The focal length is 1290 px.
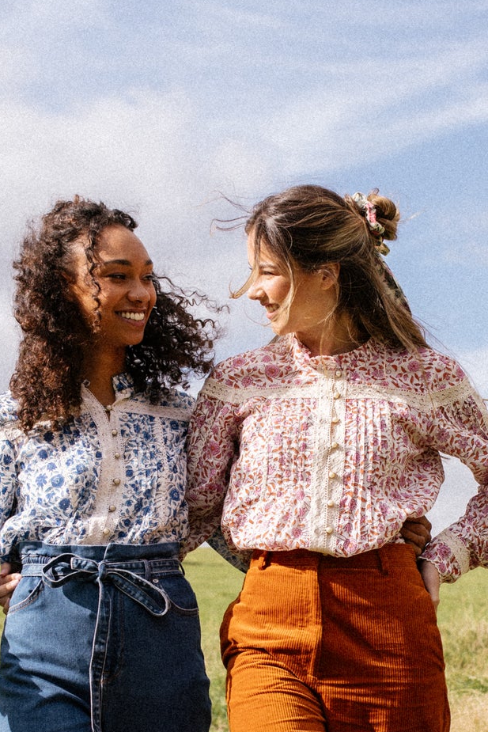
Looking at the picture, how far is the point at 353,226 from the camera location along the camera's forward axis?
3.59 metres

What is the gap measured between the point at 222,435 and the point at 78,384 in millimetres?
417

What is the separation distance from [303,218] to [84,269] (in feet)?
2.00

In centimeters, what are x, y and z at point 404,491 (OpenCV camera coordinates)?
(43, 34, 346)

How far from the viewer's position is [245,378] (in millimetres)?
3587

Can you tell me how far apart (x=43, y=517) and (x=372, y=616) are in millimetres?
888

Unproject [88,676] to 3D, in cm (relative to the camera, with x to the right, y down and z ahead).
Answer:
(-38, 76, 310)

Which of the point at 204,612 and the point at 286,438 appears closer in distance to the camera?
the point at 286,438

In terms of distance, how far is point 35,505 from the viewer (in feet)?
11.0

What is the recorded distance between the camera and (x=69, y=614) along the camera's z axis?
10.3 ft

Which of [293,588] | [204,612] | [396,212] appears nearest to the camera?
[293,588]

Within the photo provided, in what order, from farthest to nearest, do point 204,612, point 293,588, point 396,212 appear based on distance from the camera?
1. point 204,612
2. point 396,212
3. point 293,588

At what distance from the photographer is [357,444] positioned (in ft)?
11.1

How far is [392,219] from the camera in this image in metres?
3.86

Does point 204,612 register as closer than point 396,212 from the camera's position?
No

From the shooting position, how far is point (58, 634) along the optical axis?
3.14 metres

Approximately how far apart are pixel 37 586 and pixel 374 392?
40.9 inches

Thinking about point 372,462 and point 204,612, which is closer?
point 372,462

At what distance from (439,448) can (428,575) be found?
0.36 metres

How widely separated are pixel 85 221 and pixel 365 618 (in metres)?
1.36

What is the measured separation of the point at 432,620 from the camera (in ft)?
11.2

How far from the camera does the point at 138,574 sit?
3.24 metres

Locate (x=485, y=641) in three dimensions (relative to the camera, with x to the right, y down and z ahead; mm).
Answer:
(2159, 2447, 11361)
